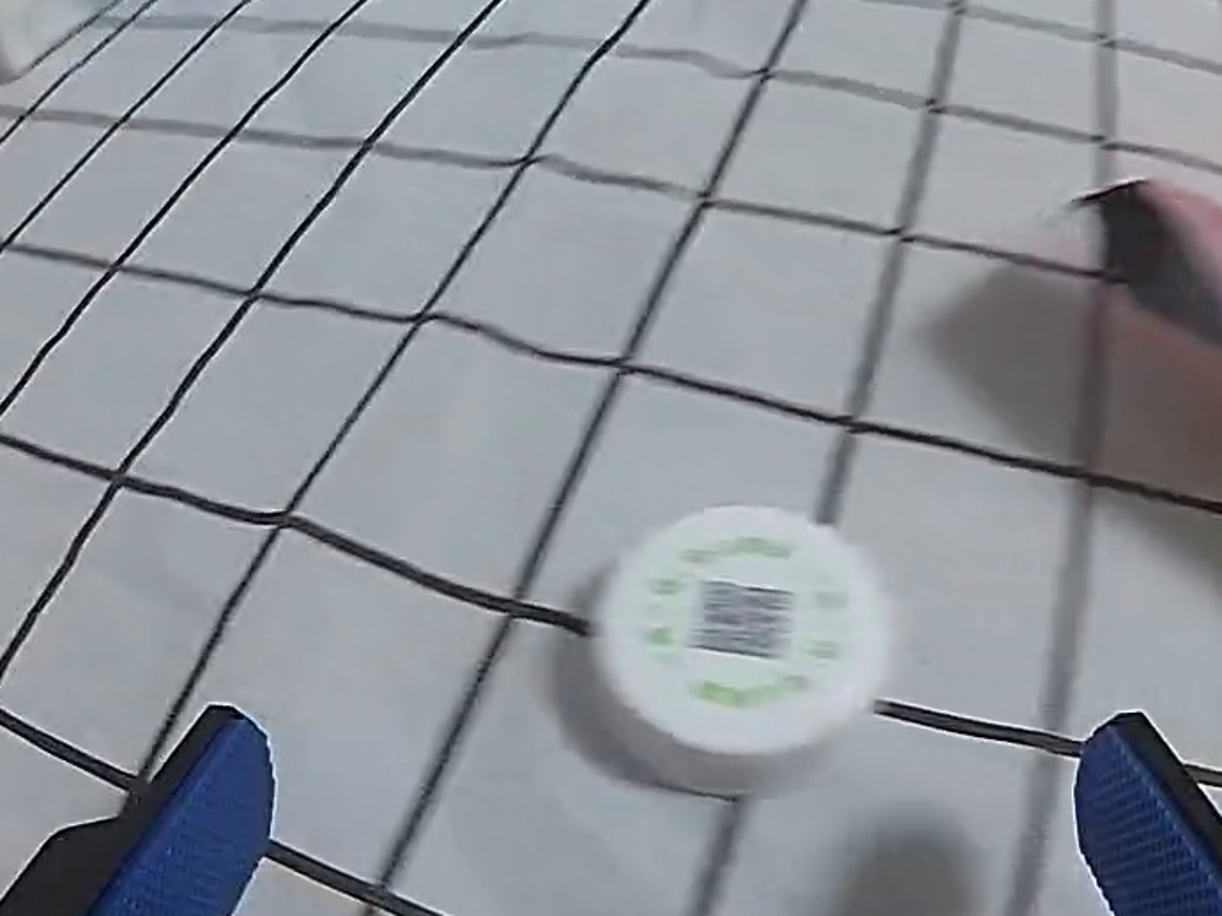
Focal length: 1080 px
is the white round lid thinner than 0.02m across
Nope.
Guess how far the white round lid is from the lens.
Approx. 0.139m.
